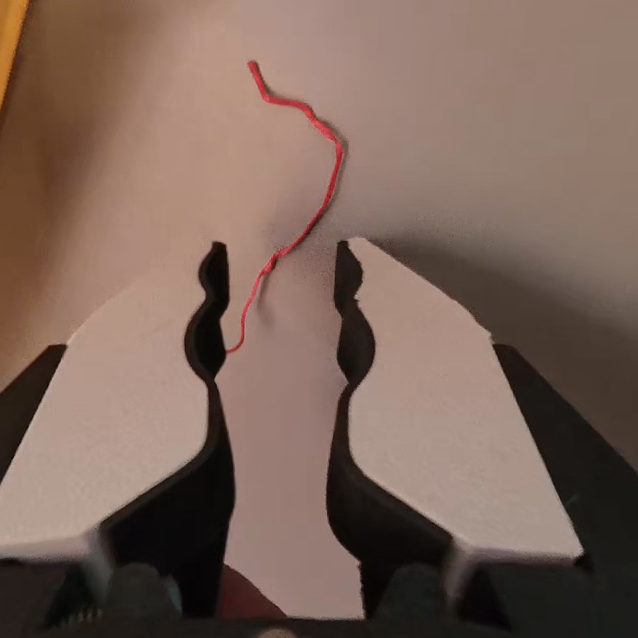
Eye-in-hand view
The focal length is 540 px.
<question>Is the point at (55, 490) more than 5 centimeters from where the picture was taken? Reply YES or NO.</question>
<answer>YES</answer>
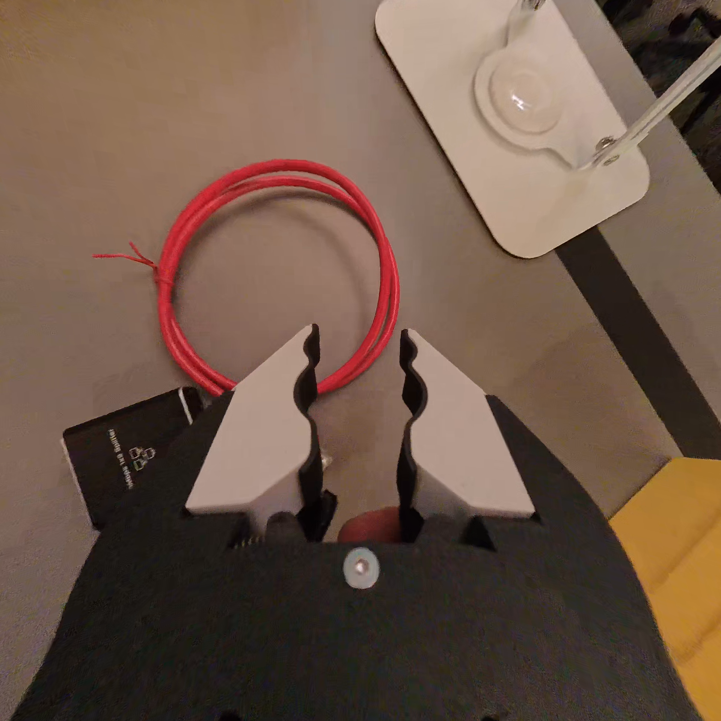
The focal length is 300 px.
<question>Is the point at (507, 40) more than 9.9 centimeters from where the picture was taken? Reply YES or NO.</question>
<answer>YES</answer>
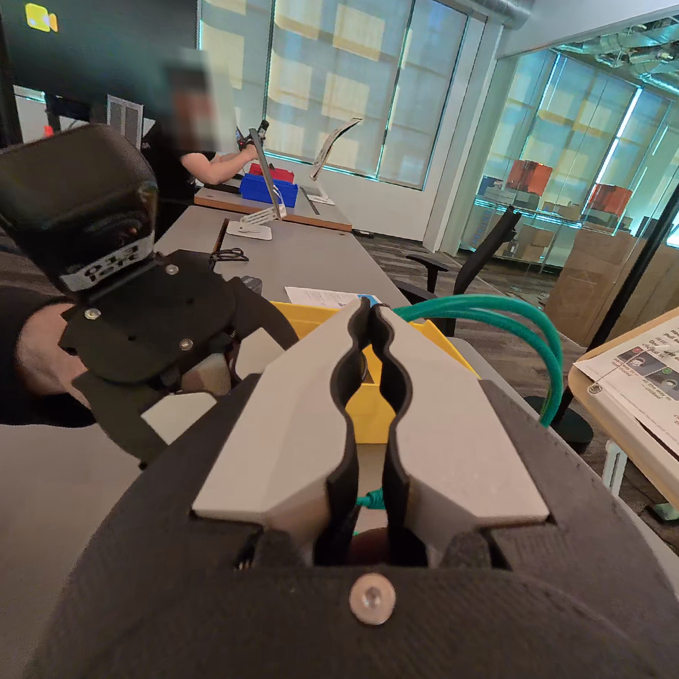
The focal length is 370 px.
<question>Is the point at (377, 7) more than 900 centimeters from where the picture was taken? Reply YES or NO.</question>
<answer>NO</answer>
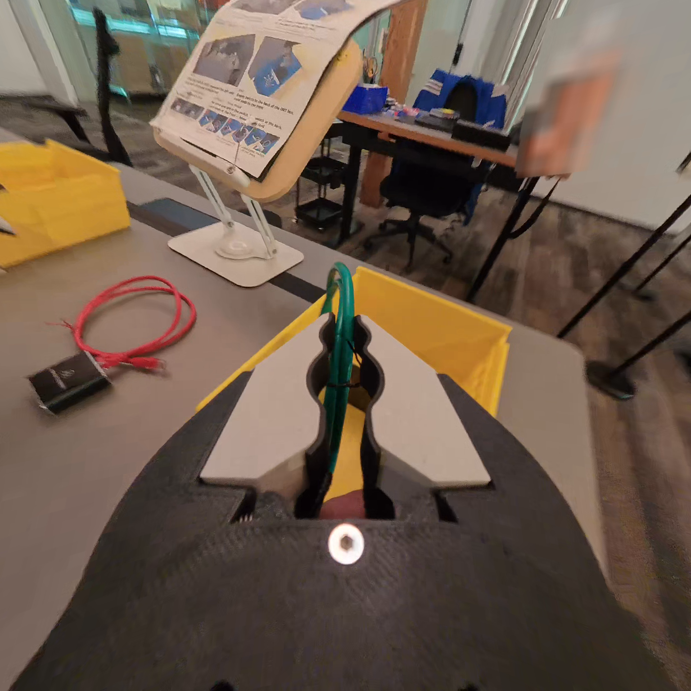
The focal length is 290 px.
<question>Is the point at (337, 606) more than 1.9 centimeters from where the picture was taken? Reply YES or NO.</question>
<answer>YES</answer>
